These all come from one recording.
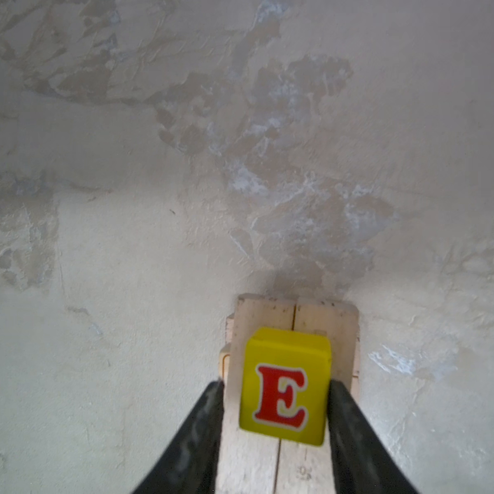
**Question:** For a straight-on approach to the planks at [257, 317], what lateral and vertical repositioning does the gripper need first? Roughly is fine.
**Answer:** Left: 6 millimetres, up: 11 millimetres.

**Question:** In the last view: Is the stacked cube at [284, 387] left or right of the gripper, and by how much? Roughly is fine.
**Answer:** Right: 4 millimetres.

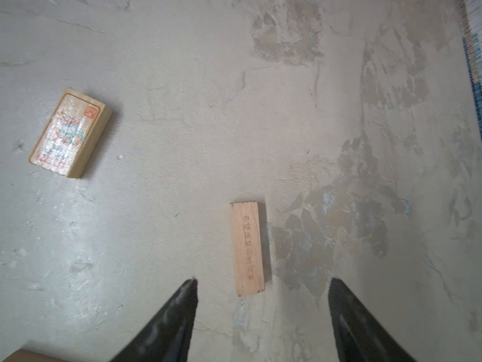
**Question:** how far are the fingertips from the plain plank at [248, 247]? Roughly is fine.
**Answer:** 85 millimetres.

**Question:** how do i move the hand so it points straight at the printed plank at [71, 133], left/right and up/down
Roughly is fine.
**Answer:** Left: 145 millimetres, up: 46 millimetres.

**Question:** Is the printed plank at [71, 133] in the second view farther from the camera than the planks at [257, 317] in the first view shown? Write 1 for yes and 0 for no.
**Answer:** 1

